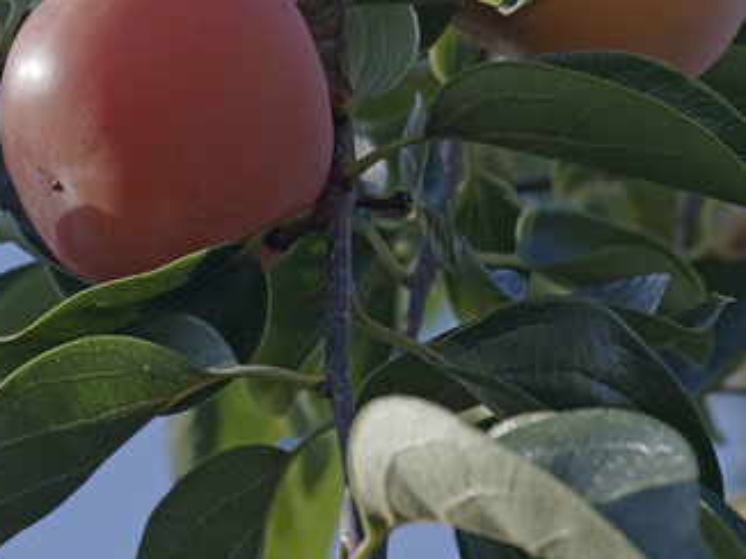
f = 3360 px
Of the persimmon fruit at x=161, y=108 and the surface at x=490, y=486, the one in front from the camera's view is the surface at x=490, y=486.
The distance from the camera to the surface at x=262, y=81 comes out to 71.2 centimetres.
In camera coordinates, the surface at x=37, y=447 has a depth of 69.7 centimetres.
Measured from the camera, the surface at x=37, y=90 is 72.7 centimetres away.
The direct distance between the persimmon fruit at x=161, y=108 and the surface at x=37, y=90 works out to 3.2 centimetres.
